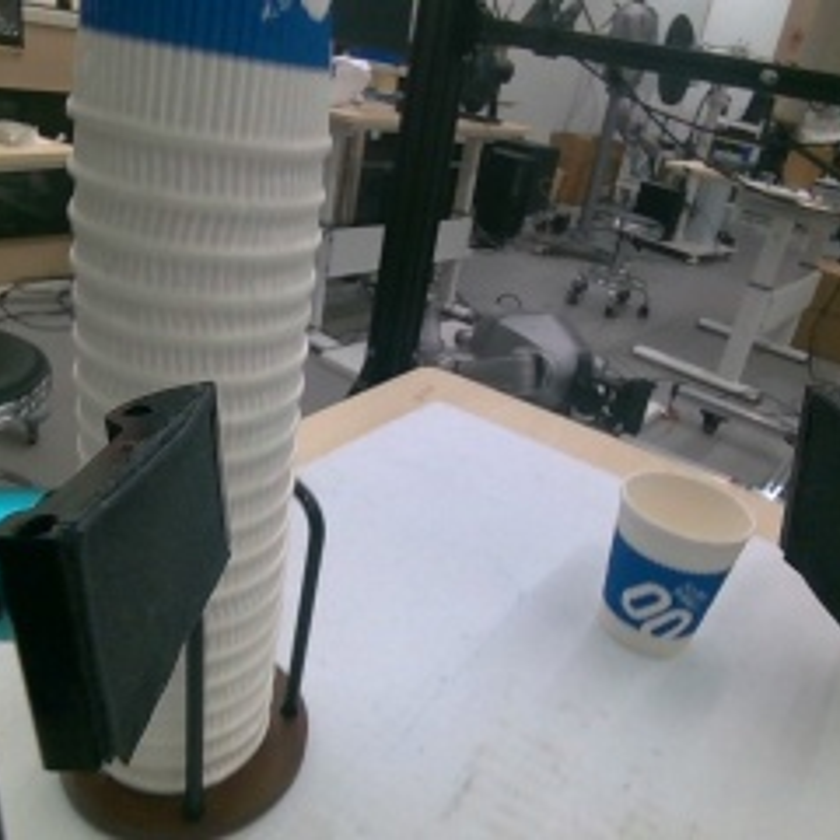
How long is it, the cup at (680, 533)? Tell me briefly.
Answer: Roughly 11.1 centimeters.
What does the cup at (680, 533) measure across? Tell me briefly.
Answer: About 6.1 centimeters.
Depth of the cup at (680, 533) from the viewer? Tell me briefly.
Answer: Maybe 41.1 centimeters.
